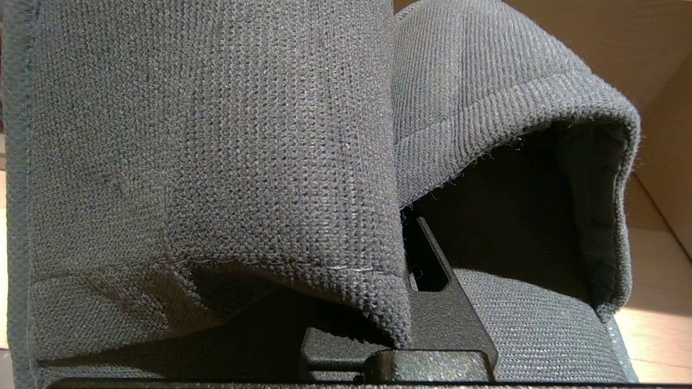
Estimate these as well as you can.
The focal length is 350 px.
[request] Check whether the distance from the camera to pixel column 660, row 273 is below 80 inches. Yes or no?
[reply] Yes
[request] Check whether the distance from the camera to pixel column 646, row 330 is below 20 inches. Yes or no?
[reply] No
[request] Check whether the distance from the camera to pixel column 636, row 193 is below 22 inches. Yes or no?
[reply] No
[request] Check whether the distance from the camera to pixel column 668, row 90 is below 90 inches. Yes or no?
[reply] Yes
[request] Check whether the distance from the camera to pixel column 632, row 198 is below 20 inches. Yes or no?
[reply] No
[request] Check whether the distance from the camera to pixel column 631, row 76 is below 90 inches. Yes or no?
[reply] Yes
